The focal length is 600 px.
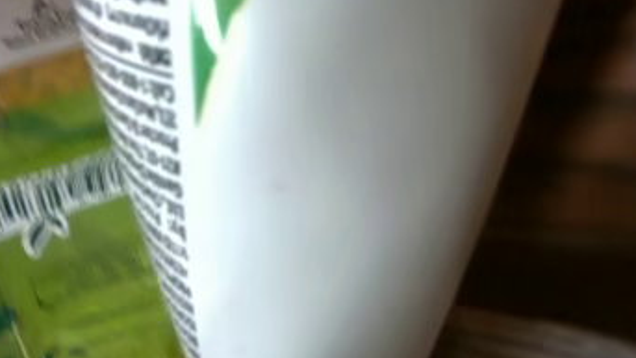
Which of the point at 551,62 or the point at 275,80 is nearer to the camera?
the point at 275,80

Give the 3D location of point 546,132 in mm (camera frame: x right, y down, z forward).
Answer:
(31, -6, 82)

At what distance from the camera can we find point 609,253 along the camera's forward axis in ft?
0.27

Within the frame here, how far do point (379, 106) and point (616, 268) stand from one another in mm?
49

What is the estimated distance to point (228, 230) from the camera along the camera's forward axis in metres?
0.06

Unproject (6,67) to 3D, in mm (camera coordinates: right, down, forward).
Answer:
(-47, -17, 88)

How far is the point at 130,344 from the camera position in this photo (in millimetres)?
127

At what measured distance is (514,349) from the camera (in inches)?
3.99

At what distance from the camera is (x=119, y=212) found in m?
0.12

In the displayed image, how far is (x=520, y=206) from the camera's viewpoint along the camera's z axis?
0.293 feet

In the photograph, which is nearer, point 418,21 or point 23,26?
point 418,21

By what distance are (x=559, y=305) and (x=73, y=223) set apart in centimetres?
8.6

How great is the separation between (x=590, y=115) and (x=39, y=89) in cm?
7.9

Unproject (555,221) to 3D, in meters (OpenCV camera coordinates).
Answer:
(0.034, 0.006, 0.087)

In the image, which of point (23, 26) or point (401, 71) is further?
point (23, 26)

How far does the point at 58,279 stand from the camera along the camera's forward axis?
0.12 m

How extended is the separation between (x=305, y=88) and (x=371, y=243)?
0.02 meters

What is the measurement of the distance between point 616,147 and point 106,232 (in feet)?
0.29

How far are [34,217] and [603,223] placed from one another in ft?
0.31

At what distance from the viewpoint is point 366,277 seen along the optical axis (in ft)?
0.21

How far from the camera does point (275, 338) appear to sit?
0.07 metres
